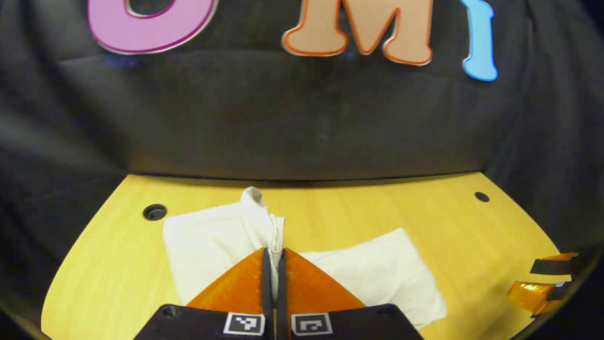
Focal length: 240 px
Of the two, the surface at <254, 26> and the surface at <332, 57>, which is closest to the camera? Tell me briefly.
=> Going with the surface at <254, 26>.
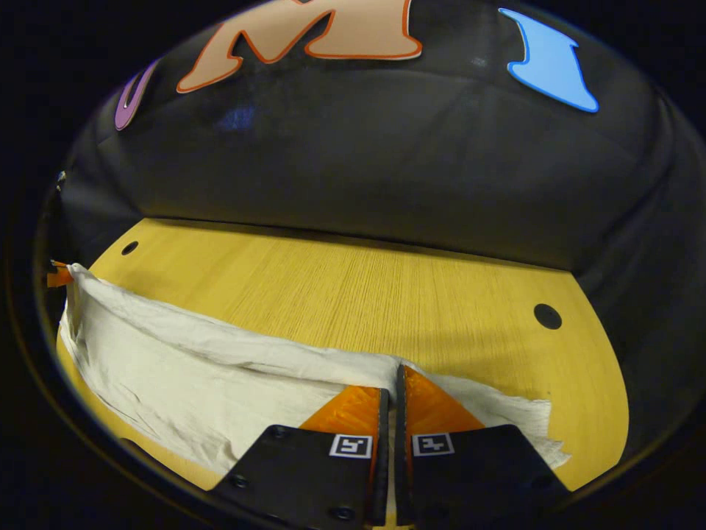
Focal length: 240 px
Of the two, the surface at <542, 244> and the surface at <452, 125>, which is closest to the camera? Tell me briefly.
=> Going with the surface at <452, 125>.
